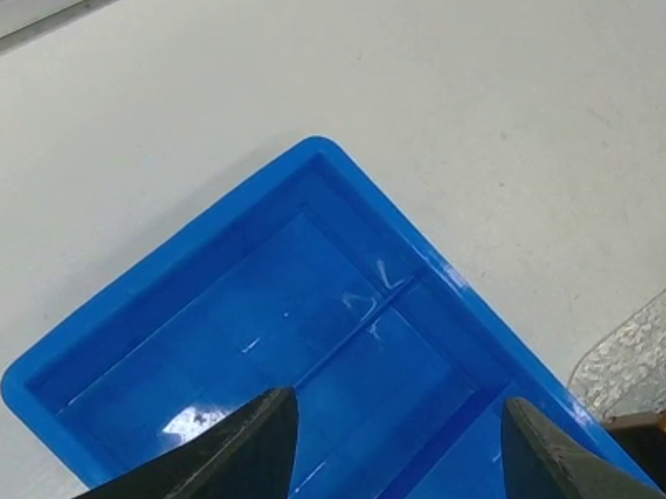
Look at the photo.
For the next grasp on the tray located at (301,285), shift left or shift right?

left

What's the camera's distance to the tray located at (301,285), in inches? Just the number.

16.0

